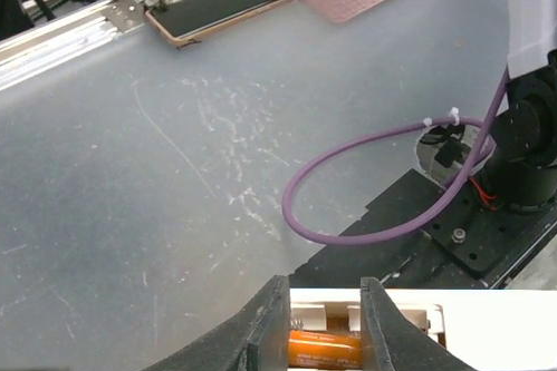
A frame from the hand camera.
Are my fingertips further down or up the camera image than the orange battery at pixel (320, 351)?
In the camera image, the fingertips appear further up.
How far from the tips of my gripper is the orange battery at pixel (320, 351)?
I'd put it at 1.9 centimeters.
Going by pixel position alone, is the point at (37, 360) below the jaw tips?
Yes.
